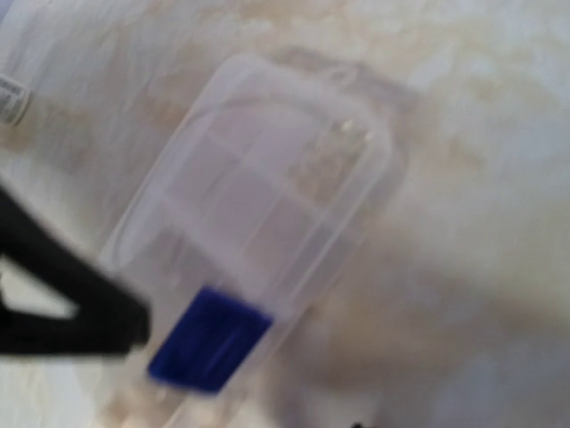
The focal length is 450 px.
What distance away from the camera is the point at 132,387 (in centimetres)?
14.6

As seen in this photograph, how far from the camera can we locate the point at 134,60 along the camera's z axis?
0.725 feet

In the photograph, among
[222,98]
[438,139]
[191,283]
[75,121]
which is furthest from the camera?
[75,121]

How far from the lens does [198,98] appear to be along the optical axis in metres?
0.17

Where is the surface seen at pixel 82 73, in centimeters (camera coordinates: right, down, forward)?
(-12.2, -8.6, 25.9)

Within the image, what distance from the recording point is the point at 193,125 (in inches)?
6.70

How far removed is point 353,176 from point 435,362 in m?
0.05

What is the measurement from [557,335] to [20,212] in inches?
5.15

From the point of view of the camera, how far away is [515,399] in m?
0.08

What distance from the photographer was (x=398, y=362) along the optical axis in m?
0.10

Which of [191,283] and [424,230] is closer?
[424,230]

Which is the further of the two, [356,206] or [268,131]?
[268,131]

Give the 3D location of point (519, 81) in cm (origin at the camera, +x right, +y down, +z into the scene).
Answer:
(5.8, -3.2, 10.0)

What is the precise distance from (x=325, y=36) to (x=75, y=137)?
0.515ft

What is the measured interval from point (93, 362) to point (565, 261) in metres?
0.16

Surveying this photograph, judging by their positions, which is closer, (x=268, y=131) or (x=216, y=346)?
(x=216, y=346)

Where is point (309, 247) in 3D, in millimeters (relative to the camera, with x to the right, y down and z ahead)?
(8, 9, 122)

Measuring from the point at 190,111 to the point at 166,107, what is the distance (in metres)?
0.02

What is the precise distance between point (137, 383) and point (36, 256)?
6.2 centimetres

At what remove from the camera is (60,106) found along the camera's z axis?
0.27 m

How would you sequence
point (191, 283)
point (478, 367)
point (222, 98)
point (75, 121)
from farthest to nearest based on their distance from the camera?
1. point (75, 121)
2. point (222, 98)
3. point (191, 283)
4. point (478, 367)

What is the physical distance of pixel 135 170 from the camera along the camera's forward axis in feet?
0.61

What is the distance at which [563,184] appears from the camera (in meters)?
0.09
